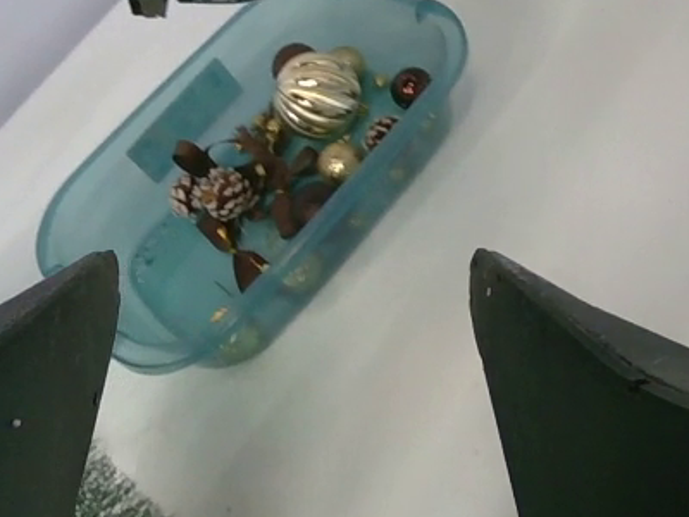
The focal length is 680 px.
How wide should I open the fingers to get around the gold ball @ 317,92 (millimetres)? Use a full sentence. The span of the gold ball @ 317,92 from edge to edge is 73 mm.
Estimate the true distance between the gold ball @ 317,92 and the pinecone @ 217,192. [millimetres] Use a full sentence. The distance from the gold ball @ 317,92 to the pinecone @ 217,192 is 118 mm.
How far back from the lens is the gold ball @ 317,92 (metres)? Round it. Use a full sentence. The gold ball @ 317,92 lies at roughly 0.56 m from the camera.
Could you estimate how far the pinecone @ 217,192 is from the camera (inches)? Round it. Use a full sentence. The pinecone @ 217,192 is at a depth of 22 in.
